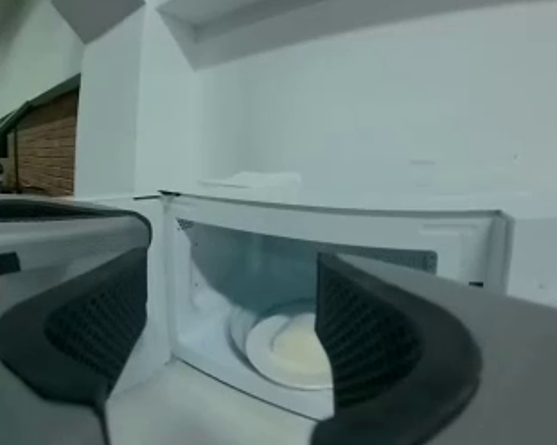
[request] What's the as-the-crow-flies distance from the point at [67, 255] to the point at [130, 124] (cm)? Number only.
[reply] 61.8
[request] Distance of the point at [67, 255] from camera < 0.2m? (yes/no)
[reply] yes
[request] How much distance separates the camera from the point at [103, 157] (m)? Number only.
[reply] 0.667
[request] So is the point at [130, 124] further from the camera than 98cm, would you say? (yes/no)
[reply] no
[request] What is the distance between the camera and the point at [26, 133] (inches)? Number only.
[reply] 60.3
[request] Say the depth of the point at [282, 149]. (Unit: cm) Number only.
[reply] 61.1
